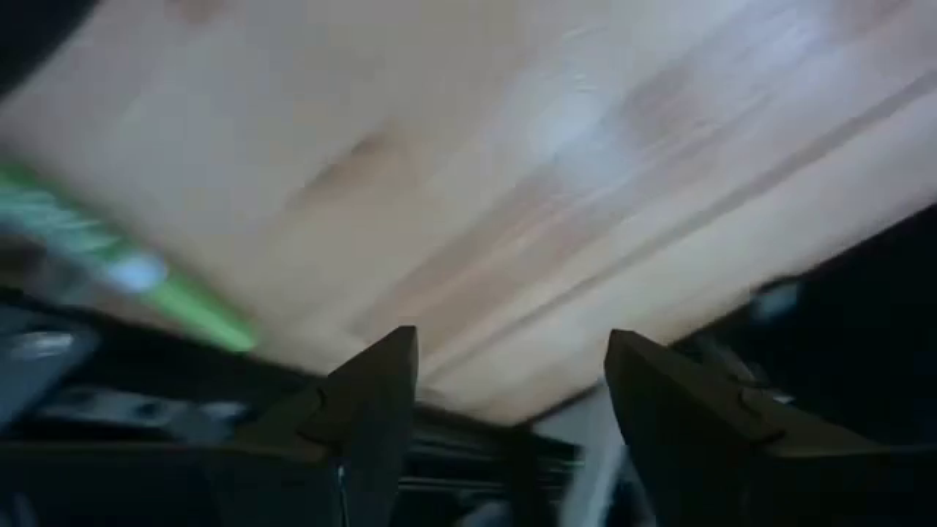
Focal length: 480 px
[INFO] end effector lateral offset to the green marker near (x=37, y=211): Left by 11.4 cm
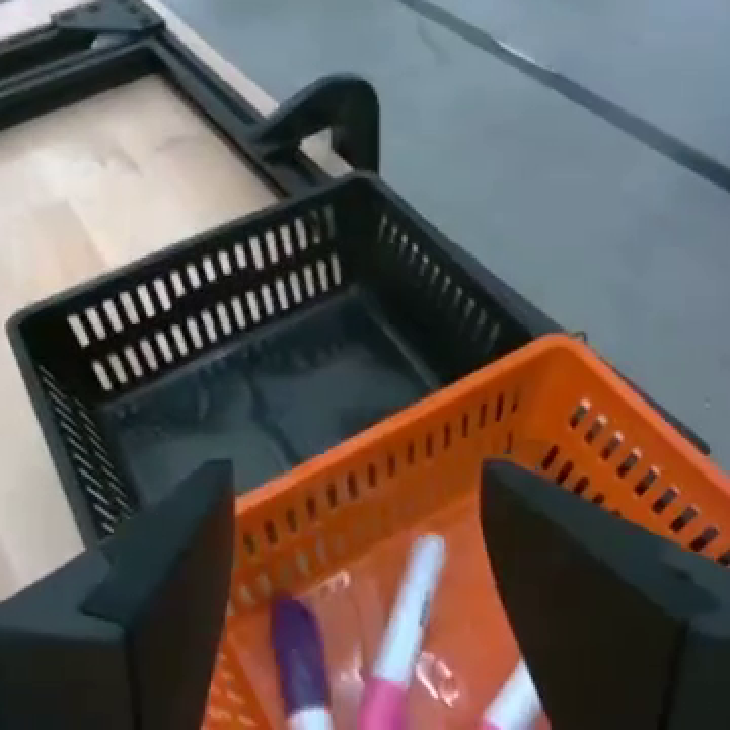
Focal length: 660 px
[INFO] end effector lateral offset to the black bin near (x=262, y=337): Left by 2.5 cm
